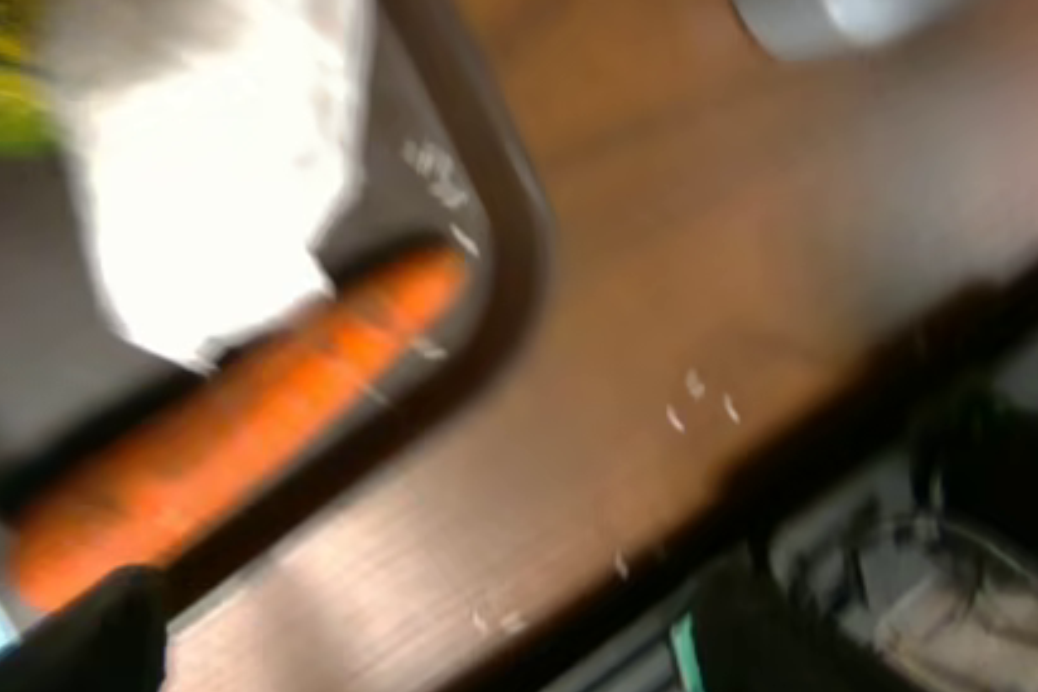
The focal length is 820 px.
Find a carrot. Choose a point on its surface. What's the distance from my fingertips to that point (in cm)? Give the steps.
Where the fingertips would meet: pixel (421, 605), depth ≈ 9.5 cm
Carrot: pixel (152, 491), depth ≈ 20.4 cm
Forward = object depth − fingertip depth = 20.4 − 9.5 = 10.9 cm
Right of the fingertips ≈ -6.8 cm
Down from the fingertips ≈ 1.0 cm
Straight-line distance = √(forward² + right² + down²) = √(10.9² + (-6.8)² + 1.0²) = 12.9 cm
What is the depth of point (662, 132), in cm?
26.3
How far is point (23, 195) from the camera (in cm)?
19.0
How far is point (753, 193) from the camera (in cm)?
28.3
